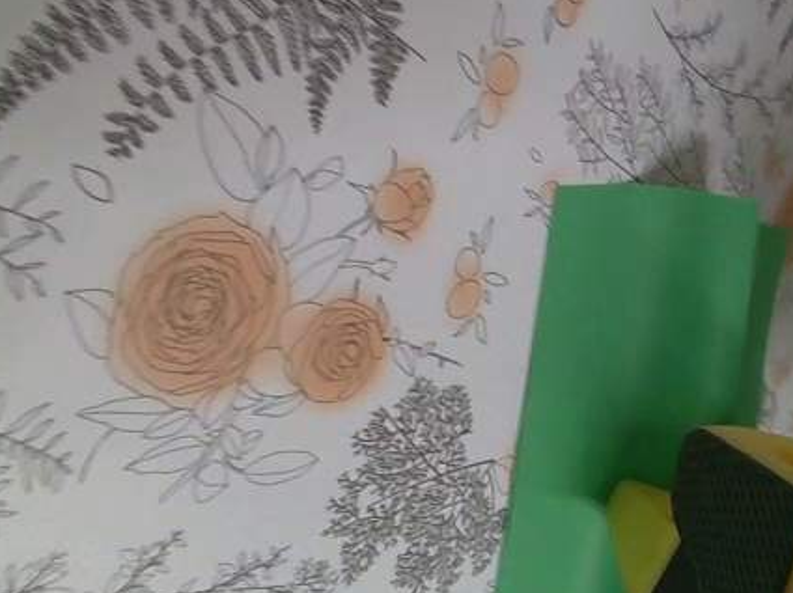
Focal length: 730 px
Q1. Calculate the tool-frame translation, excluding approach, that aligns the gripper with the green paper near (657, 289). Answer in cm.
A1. 10.6 centimetres right, then 5.4 centimetres down

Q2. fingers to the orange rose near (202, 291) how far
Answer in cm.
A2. 6.4 centimetres

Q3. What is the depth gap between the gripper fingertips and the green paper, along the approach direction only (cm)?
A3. 12.4 centimetres

